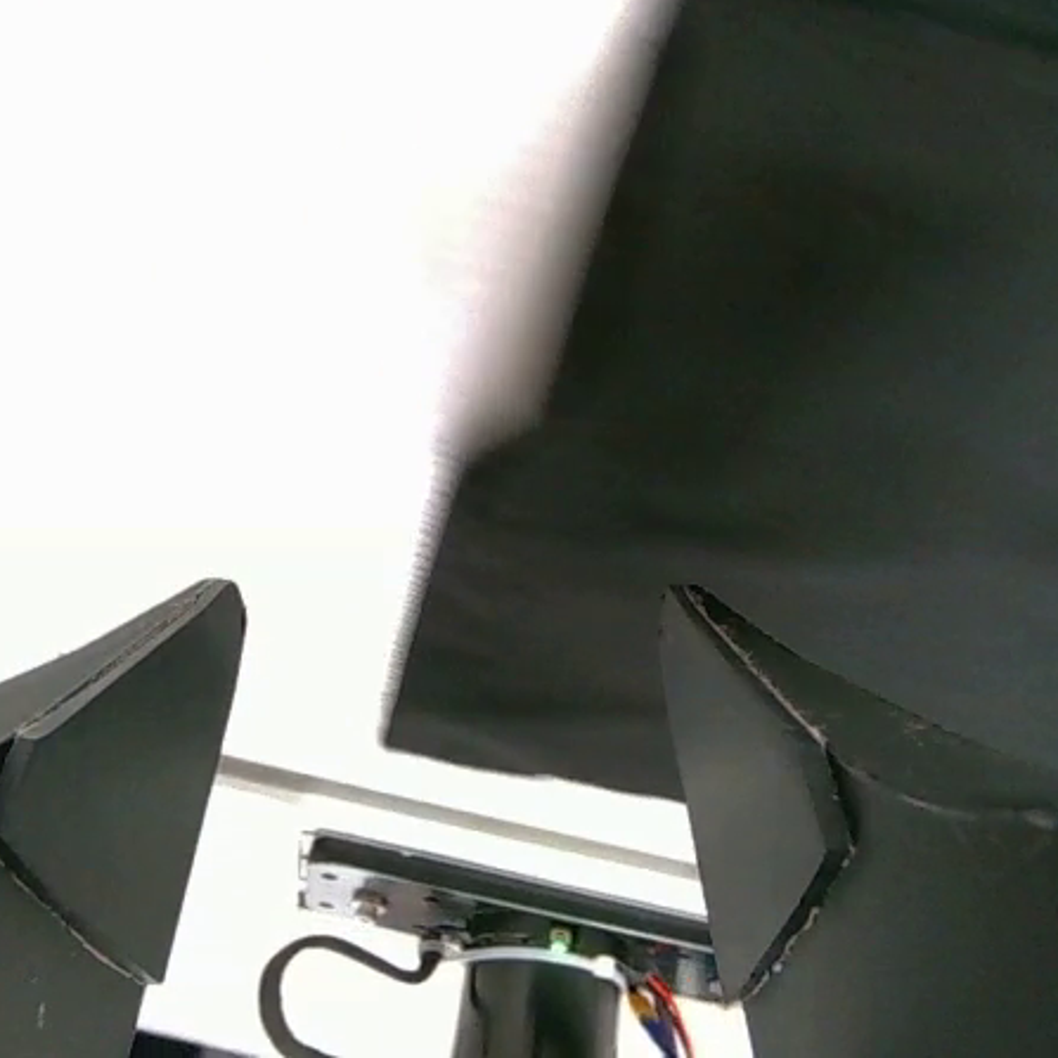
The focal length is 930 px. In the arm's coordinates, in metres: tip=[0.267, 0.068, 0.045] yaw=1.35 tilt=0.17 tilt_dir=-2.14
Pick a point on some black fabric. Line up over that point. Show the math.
Black fabric: pixel (905, 384)
Going straight down, the gripper lands at: (482, 448)
Error right in the image ≈ 0.067 m
Error up in the image ≈ 0.026 m
Image right, in the arm's axes = (cos(yaw), sin(yaw)) = (cos(1.35), sin(1.35)) = (0.219, 0.976)
Image up, in the arm's axes = (-sin(yaw), cos(yaw)) = (-0.976, 0.219)
Move = error right × image right + error up × image up = 0.067 × (0.219, 0.976) + 0.026 × (-0.976, 0.219) = (-0.011, 0.071) m
Target = tip + move = (0.267, 0.068) + (-0.011, 0.071) = (0.256, 0.139) m
Length of the move = √((-0.011)² + 0.071²) = 0.072 m
Already lined up (within 0.02 m)? 0.072 ≥ 0.02, so no
